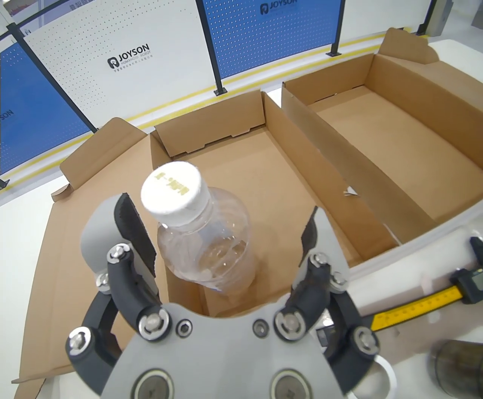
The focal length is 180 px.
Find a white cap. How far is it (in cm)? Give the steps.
Pixel: (175, 193)
Endpoints: (160, 222), (194, 165)
Apparent size = sqrt((194 - 160)^2 + (222 - 165)^2) = 66 px
Physical size ≈ 3.0 cm
Distance from the camera = focal length * physical size / apparent size = 180 * 3.0 / 66 = 8.2 cm
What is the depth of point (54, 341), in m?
0.210
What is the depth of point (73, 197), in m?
0.347
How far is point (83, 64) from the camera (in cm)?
152.2
